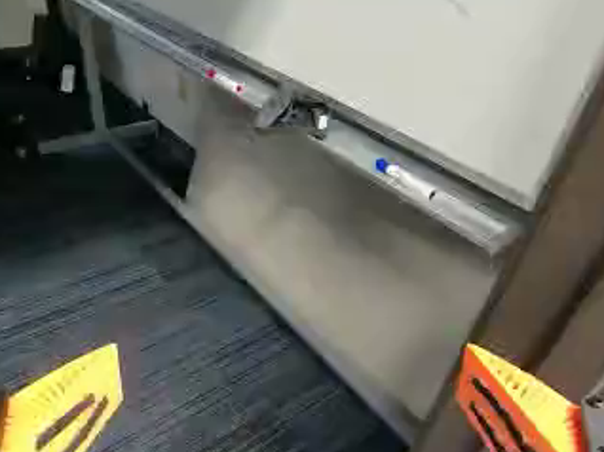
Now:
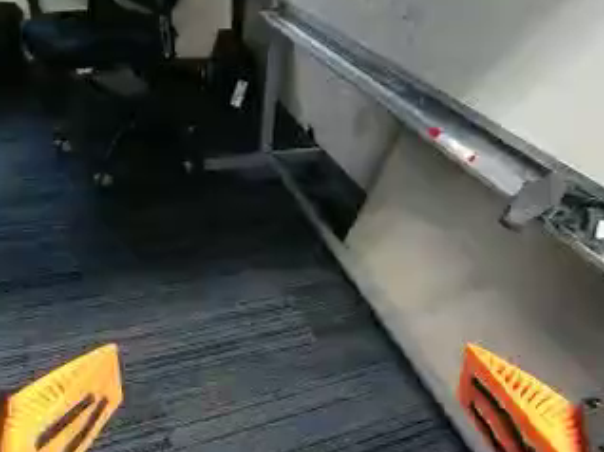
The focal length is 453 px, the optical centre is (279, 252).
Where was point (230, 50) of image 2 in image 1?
[51, 36]
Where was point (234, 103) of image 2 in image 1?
[65, 89]
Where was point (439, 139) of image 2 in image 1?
[215, 78]
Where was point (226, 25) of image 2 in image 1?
[42, 11]
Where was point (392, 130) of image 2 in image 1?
[204, 88]
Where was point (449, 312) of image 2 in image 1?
[271, 233]
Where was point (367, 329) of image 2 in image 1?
[211, 267]
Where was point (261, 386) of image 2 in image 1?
[118, 330]
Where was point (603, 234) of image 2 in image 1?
[322, 125]
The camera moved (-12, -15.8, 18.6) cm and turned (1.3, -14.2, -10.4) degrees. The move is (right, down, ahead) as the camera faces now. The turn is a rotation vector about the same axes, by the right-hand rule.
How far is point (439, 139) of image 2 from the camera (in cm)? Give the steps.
Same point in image 1: (215, 78)
Lens distortion: small
Without the rotation = (215, 78) rotated by (-1.3, 14.2, 10.4) degrees = (359, 91)
Shift in x = 359 - 439 = -80 px
Pixels from centre = 359 - 279 = 80 px
Depth = (focal length * move right - pixels from centre * move ahead) / shift = (453 * (-12) - 80 * 18.6) / (-80) = (-5436 - 1488) / (-80) = -6924 / (-80) = 86.5 cm
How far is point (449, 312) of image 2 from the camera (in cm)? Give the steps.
Same point in image 1: (271, 233)
Lens distortion: small
Without the rotation = (271, 233) rotated by (-1.3, 14.2, 10.4) degrees = (387, 252)
Shift in x = 387 - 449 = -62 px
Pixels from centre = 387 - 279 = 108 px
Depth = (focal length * move right - pixels from centre * move ahead) / shift = (453 * (-12) - 108 * 18.6) / (-62) = (-5436 - 2008.8) / (-62) = -7444.8 / (-62) = 120.1 cm
